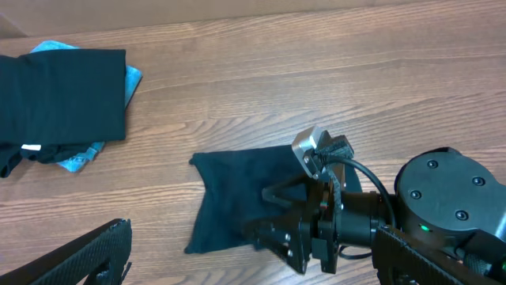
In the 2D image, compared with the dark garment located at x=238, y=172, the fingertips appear lower.
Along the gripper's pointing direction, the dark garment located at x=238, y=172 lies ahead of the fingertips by 34.4 cm.
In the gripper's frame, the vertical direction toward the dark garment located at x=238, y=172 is down.
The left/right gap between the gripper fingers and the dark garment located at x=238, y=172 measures 3.0 cm to the left.
